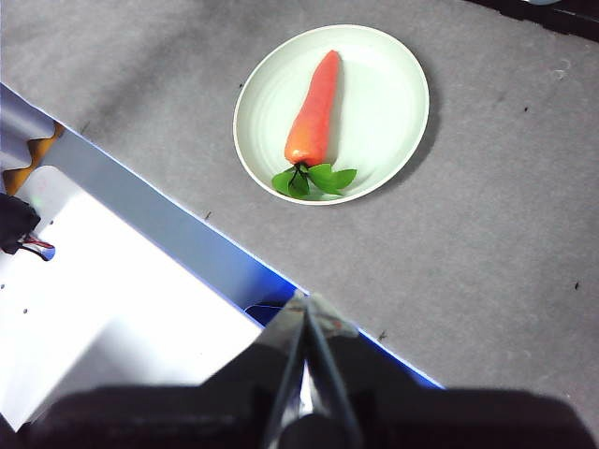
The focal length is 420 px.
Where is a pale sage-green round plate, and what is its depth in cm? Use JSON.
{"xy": [379, 114], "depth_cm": 43.0}
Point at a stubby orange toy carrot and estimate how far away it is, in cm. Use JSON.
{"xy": [306, 144], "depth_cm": 40.4}
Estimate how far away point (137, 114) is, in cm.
51.7
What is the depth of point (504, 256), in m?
0.361
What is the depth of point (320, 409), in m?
0.101
